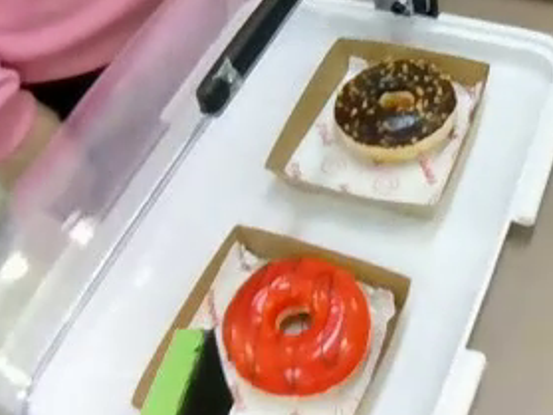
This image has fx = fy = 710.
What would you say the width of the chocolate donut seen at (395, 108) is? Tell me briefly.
9.1 centimetres

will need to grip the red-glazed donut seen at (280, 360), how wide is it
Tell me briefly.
Around 9.0 centimetres, I'd say.

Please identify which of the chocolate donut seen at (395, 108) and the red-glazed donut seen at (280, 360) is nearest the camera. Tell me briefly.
Pretty sure it's the red-glazed donut.

